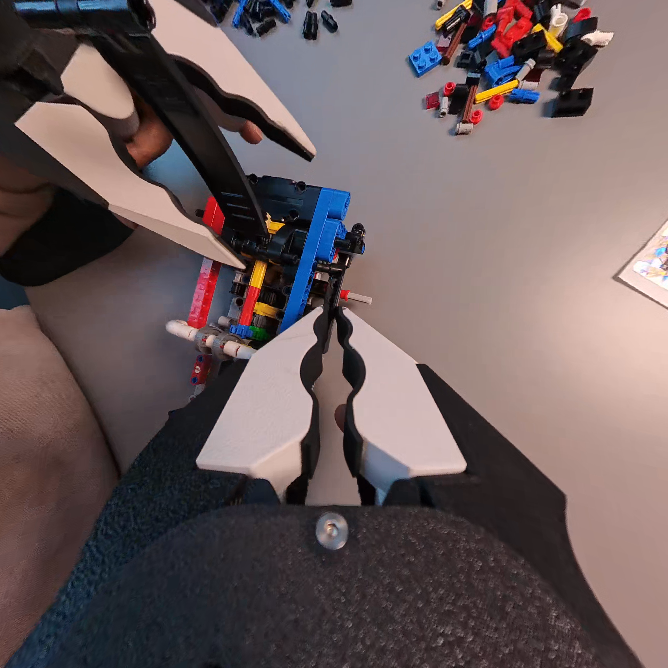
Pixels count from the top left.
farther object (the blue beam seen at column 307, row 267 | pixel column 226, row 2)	Pixel column 226, row 2
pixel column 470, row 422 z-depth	2.9 inches
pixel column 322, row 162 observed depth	8.1 inches
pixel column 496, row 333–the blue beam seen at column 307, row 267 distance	4.7 inches
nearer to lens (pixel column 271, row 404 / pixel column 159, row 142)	Pixel column 271, row 404
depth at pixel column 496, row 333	6.7 inches
